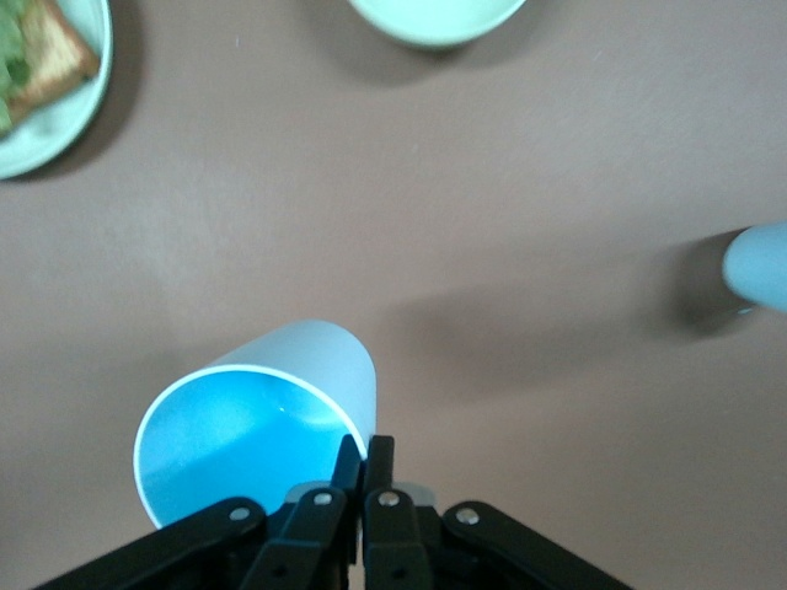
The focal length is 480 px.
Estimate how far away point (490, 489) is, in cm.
38.2
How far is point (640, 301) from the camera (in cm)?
36.2
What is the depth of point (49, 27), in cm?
30.3
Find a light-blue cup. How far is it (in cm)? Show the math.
Position in the image: (755, 257)
Edges: (755, 226), (755, 302)
Size in pixels = 302 - 226 = 76 px
True size ≈ 5.5 cm
Distance = focal length · true size / size in pixels = 480 · 5.5 / 76 = 34.7 cm
